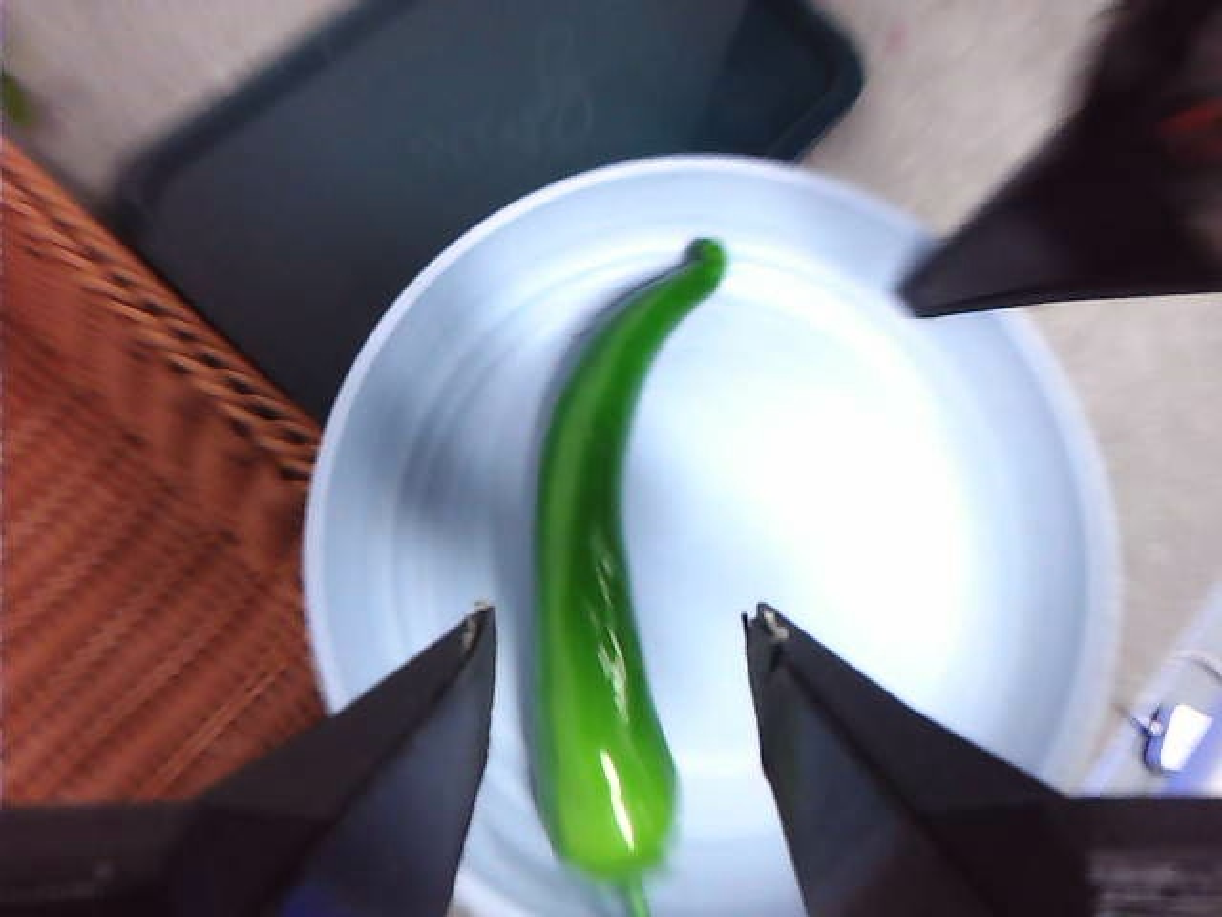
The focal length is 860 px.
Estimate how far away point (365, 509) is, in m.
0.203
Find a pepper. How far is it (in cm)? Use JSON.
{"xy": [602, 612], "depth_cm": 21.2}
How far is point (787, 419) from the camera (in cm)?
24.3
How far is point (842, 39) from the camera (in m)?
0.362
